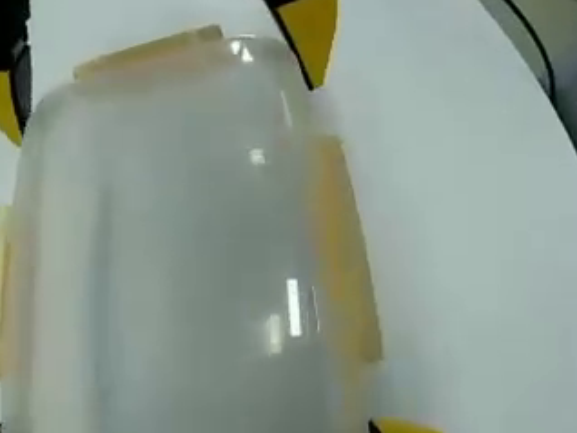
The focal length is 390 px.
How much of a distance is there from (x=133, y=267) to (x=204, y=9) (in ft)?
0.680

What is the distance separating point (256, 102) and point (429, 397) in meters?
0.143

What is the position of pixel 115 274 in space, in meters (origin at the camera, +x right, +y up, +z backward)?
(-0.062, -0.021, -0.128)

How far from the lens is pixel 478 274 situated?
163 millimetres

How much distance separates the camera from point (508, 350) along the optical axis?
0.487 ft

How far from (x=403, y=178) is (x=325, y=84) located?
2.74 inches

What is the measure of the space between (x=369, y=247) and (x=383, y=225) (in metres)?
0.013

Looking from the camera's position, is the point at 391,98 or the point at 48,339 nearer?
the point at 48,339

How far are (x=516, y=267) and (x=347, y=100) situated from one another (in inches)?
4.82

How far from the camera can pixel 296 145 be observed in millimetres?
149

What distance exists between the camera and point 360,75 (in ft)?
0.690

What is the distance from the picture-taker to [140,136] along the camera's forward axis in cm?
14.4

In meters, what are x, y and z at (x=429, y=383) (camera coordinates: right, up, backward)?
(0.064, -0.068, -0.147)

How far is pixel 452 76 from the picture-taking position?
207mm

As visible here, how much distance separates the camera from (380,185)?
183mm

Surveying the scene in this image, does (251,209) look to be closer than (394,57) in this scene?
Yes

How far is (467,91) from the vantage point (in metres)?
0.202

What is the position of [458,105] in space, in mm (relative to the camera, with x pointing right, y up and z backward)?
(99, 63, -198)

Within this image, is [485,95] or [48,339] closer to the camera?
[48,339]

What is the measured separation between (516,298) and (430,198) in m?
0.064

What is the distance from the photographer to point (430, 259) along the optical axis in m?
0.167

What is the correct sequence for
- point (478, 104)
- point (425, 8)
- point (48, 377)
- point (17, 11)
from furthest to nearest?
1. point (425, 8)
2. point (478, 104)
3. point (48, 377)
4. point (17, 11)

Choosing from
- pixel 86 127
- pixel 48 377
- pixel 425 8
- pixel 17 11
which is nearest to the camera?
pixel 17 11
